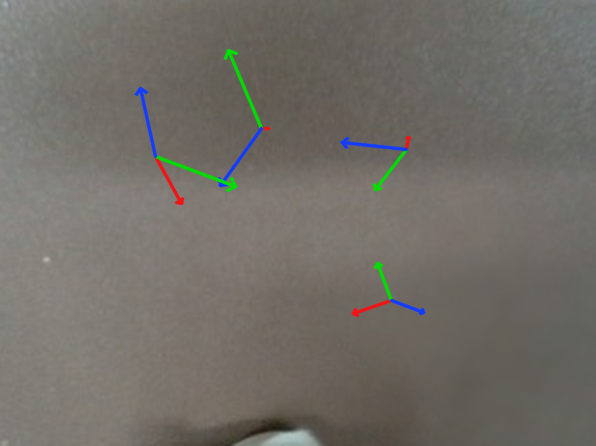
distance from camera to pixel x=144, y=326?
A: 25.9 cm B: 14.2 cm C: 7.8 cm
B
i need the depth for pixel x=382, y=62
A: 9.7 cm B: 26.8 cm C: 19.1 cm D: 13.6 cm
D
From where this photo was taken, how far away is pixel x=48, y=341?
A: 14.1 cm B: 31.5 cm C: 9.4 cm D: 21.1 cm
A
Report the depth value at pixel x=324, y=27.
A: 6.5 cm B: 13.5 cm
B
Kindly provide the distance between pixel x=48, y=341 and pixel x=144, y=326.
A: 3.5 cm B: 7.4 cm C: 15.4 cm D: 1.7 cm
D
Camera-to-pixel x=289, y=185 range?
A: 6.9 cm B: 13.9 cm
B
